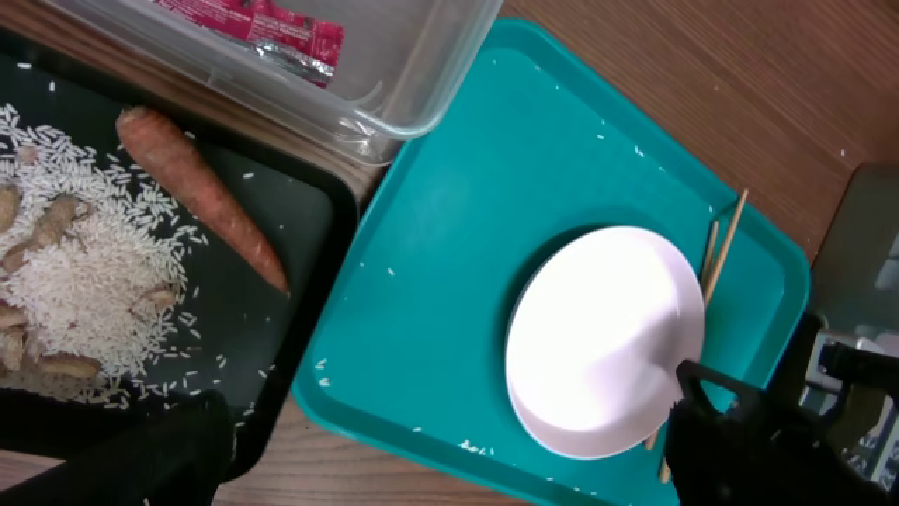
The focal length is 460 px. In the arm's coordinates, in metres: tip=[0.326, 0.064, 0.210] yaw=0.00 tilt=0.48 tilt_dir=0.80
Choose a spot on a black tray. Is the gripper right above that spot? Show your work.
Black tray: at (295, 196)
Spot straight below the gripper: (339, 270)
Gap right in the picture ≈ -0.025 m
Gap up in the picture ≈ 0.046 m
Picture right, in the arm's axes = (cos(yaw), sin(yaw)) = (cos(0.00), sin(0.00)) = (1.000, 0.000)
Picture up, in the arm's axes = (-sin(yaw), cos(yaw)) = (0.000, 1.000)
Move = gap right · picture right + gap up · picture up = -0.025 · (1.000, 0.000) + 0.046 · (0.000, 1.000) = (-0.025, 0.046) m
New position = tip + move = (0.326, 0.064) + (-0.025, 0.046) = (0.301, 0.110) m
Length of the move = √((-0.025)² + 0.046²) = 0.052 m
Lined up (within 0.02 m)? 0.052 ≥ 0.02, so no
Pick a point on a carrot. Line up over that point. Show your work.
Carrot: at (160, 148)
Spot straight below the gripper: (339, 270)
Gap right in the picture ≈ -0.091 m
Gap up in the picture ≈ 0.070 m
Picture right, in the arm's axes = (cos(yaw), sin(yaw)) = (cos(0.00), sin(0.00)) = (1.000, 0.000)
Picture up, in the arm's axes = (-sin(yaw), cos(yaw)) = (0.000, 1.000)
Move = gap right · picture right + gap up · picture up = -0.091 · (1.000, 0.000) + 0.070 · (0.000, 1.000) = (-0.091, 0.070) m
New position = tip + move = (0.326, 0.064) + (-0.091, 0.070) = (0.235, 0.134) m
Length of the move = √((-0.091)² + 0.070²) = 0.115 m
Lined up before moving (within 0.02 m)? 0.115 ≥ 0.02, so no
